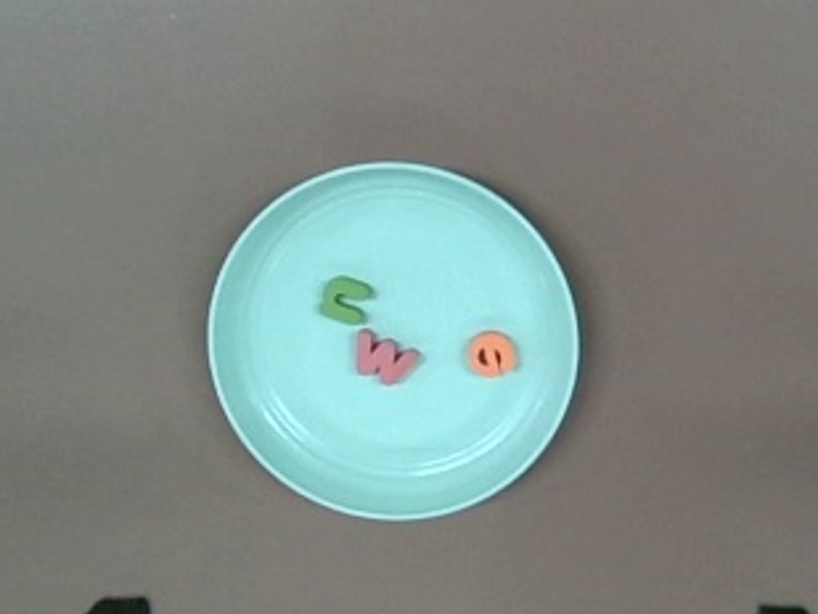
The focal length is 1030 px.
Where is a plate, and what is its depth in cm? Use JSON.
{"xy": [287, 414], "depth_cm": 57.2}
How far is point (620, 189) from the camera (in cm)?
55.5
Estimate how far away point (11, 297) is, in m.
0.573
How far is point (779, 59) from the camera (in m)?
0.540
